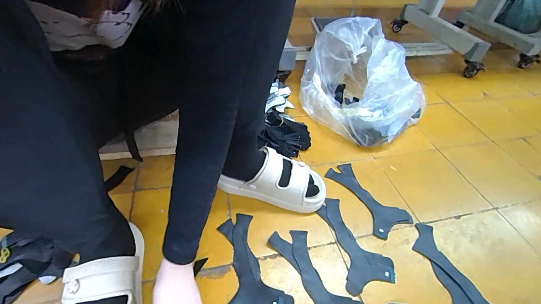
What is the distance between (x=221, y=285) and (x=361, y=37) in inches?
29.17

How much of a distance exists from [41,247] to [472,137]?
111.1cm

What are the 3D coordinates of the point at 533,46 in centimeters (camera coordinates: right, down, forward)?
(95.4, -38.2, 94.3)

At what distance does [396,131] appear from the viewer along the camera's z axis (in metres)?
0.71

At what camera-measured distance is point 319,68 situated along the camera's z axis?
2.715ft

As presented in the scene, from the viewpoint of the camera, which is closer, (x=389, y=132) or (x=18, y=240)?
(x=18, y=240)

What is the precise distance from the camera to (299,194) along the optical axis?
0.54 m

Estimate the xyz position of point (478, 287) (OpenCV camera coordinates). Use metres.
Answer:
(0.374, 0.244, 0.467)

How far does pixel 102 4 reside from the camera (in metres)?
0.23

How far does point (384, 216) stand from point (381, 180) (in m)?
0.11

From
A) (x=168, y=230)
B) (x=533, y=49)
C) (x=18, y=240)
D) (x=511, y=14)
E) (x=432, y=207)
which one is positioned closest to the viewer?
(x=168, y=230)

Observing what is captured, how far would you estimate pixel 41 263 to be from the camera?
447 mm

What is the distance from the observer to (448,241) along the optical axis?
0.53 m

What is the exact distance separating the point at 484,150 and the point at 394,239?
0.47 meters

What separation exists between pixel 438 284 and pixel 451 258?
0.07 m

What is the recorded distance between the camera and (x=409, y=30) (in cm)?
119.1

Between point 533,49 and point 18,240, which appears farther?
point 533,49

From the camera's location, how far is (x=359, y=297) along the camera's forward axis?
1.467 feet

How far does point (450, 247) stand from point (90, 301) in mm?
631

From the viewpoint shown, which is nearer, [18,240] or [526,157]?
[18,240]

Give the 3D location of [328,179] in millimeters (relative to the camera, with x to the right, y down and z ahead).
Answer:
(140, 67, 630)

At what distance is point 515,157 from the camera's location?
717mm

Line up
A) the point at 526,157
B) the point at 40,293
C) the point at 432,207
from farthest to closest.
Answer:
the point at 526,157
the point at 432,207
the point at 40,293
